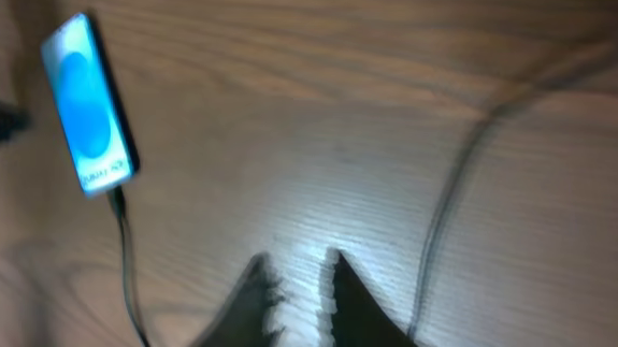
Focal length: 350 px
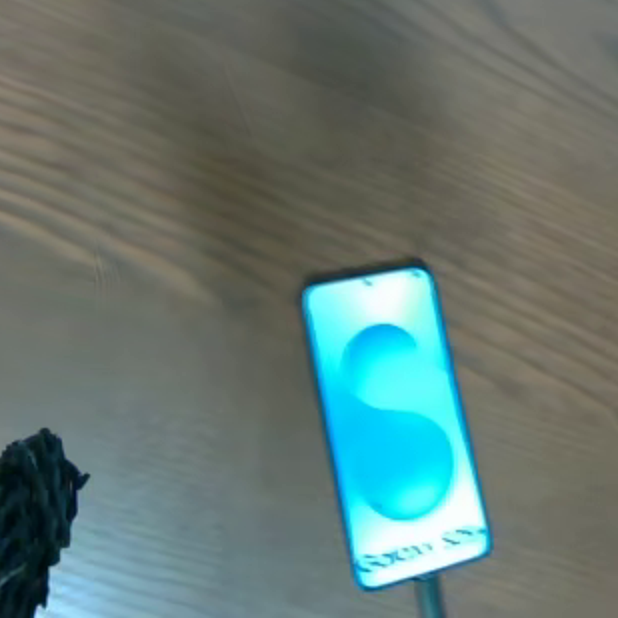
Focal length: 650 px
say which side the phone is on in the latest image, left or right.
right
